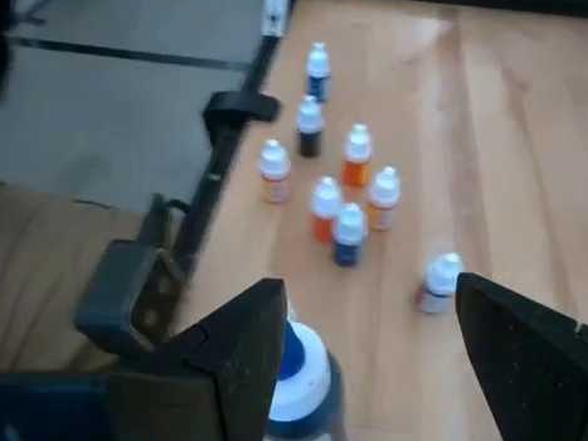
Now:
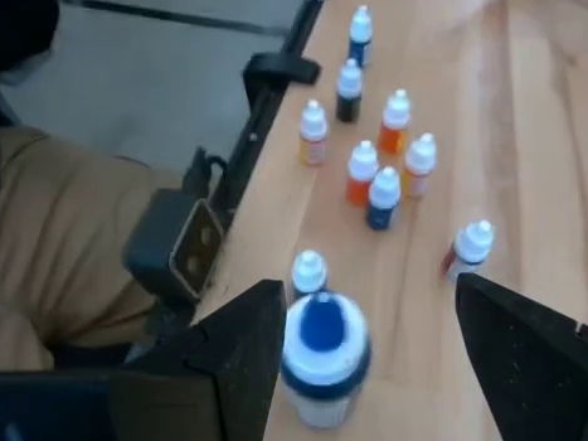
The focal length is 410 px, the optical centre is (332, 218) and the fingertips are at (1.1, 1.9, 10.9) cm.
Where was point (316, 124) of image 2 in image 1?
[277, 162]
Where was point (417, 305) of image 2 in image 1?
[390, 342]
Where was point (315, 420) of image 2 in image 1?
out of view
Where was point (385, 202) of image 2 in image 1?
[351, 237]
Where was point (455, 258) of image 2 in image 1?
[425, 292]
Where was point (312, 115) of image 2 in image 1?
[273, 153]
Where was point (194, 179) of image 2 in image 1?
[150, 228]
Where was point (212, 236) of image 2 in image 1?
[170, 286]
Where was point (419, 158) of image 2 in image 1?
[383, 190]
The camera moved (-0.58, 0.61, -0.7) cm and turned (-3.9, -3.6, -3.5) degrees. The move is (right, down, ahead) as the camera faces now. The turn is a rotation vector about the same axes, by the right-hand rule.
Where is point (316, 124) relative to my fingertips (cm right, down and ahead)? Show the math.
Same point in image 1: (277, 162)
Lens distortion: small
Without the rotation = (277, 162) rotated by (3.9, 3.6, 3.5) degrees = (307, 131)
Disparity in x = 307 - 316 = -9 px, too small to triangulate
Estimated depth ~ 26.2 cm
Right of the camera = (x - centre x) * depth / focal length = (316 - 332) * 26.2 / 410 = -1.0 cm
Down from the camera = (y - centre y) * depth / focal length = (124 - 218) * 26.2 / 410 = -6.0 cm
From the fingertips = (right, down, depth) - fingertips = (-1.0, -6.0, 26.2) - (1.1, 1.9, 10.9) = (-2.1, -7.9, 15.3) cm
If I closed now, would that point be between the fingertips? no
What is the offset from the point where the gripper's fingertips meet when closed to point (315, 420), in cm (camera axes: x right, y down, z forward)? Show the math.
Same point in image 1: out of view, so can't triangulate
Estimated depth ~ 17.9 cm
Right of the camera = (x - centre x) * depth / focal length = (315 - 332) * 17.9 / 410 = -0.7 cm
Down from the camera = (y - centre y) * depth / focal length = (420 - 218) * 17.9 / 410 = 8.8 cm
From the fingertips = (right, down, depth) - fingertips = (-0.7, 8.8, 17.9) - (1.1, 1.9, 10.9) = (-1.8, 6.9, 7.0) cm
If I closed now, would that point be between the fingertips? no
